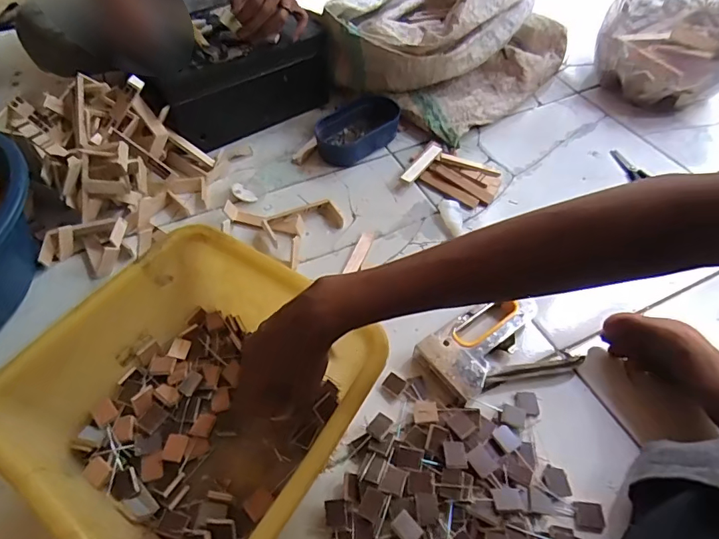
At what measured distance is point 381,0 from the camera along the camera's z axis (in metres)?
0.828

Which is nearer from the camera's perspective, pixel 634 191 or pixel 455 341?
pixel 634 191

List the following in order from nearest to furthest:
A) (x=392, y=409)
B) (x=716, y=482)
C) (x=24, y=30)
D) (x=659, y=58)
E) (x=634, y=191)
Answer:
(x=634, y=191) < (x=716, y=482) < (x=392, y=409) < (x=24, y=30) < (x=659, y=58)

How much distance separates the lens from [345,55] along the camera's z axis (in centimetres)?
75.3

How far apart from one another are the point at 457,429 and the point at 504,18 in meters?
0.663

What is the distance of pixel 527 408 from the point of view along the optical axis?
1.688 ft

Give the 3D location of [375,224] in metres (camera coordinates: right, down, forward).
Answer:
(0.022, -0.066, 0.676)

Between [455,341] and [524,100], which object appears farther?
[524,100]

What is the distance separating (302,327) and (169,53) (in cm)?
48.7

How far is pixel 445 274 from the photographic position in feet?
1.165

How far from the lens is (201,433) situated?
47.7 centimetres

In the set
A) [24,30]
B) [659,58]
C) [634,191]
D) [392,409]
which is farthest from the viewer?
[659,58]

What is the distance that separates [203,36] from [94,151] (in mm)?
238

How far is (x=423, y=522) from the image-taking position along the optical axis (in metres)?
0.439

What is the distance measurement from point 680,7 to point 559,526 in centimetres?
82.8

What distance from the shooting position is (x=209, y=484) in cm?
45.6

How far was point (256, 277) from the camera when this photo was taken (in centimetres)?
49.2

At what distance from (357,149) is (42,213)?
47.2 centimetres

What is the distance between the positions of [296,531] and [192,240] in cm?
29.9

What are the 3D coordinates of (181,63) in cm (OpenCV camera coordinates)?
(-25.6, -29.6, 65.6)

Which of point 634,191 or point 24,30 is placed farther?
point 24,30

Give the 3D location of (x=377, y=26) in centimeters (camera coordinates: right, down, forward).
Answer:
(2.8, -39.0, 74.0)

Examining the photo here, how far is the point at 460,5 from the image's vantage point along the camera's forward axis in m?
0.711
